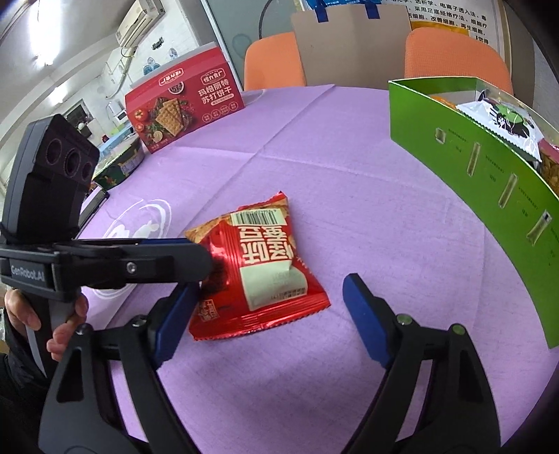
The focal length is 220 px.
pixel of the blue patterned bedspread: Not found
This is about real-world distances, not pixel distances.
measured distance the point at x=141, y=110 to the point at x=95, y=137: 412 centimeters
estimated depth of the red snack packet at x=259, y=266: 11 centimeters
